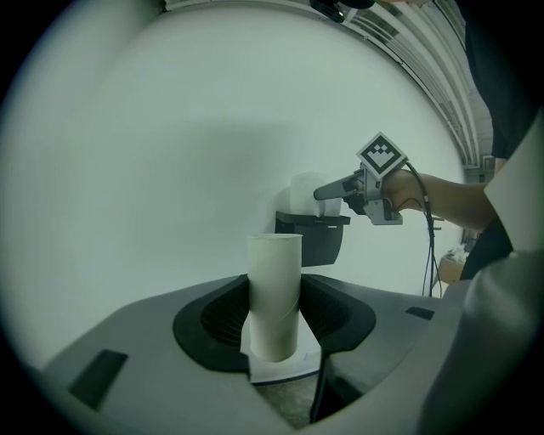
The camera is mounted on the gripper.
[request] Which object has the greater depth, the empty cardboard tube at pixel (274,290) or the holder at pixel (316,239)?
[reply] holder
